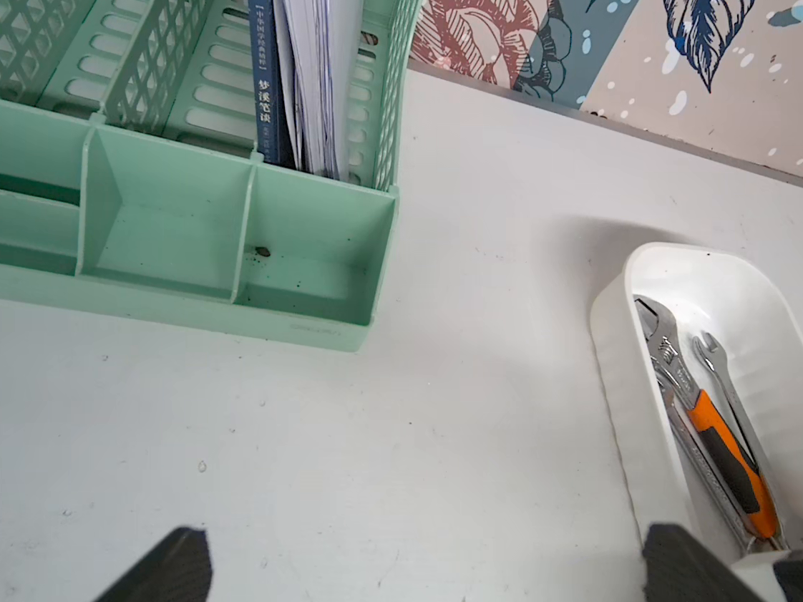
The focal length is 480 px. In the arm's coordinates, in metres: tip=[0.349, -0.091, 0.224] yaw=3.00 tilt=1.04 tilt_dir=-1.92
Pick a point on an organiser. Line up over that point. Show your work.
Organiser: pixel (5, 112)
Spot straight below the gripper: (307, 564)
Offset right in the picture ≈ -0.182 m
Offset up in the picture ≈ 0.186 m
Picture right, in the arm's axes = (cos(yaw), sin(yaw)) = (cos(3.00), sin(3.00)) = (-0.990, 0.141)
Picture up, in the arm's axes = (-sin(yaw), cos(yaw)) = (-0.141, -0.990)
Move = offset right · picture right + offset up · picture up = -0.182 · (-0.990, 0.141) + 0.186 · (-0.141, -0.990) = (0.154, -0.210) m
New position = tip + move = (0.349, -0.091) + (0.154, -0.210) = (0.503, -0.301) m
Distance to move = √(0.154² + (-0.210)²) = 0.260 m
Lined up before the move (within 0.02 m)? 0.260 ≥ 0.02, so no
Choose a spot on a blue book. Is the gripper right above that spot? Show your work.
Blue book: pixel (273, 135)
Spot straight below the gripper: (307, 564)
Offset right in the picture ≈ -0.053 m
Offset up in the picture ≈ 0.192 m
Picture right, in the arm's axes = (cos(yaw), sin(yaw)) = (cos(3.00), sin(3.00)) = (-0.990, 0.141)
Picture up, in the arm's axes = (-sin(yaw), cos(yaw)) = (-0.141, -0.990)
Move = offset right · picture right + offset up · picture up = -0.053 · (-0.990, 0.141) + 0.192 · (-0.141, -0.990) = (0.025, -0.198) m
New position = tip + move = (0.349, -0.091) + (0.025, -0.198) = (0.374, -0.289) m
Distance to move = √(0.025² + (-0.198)²) = 0.200 m
Lined up (within 0.02 m)? 0.200 ≥ 0.02, so no
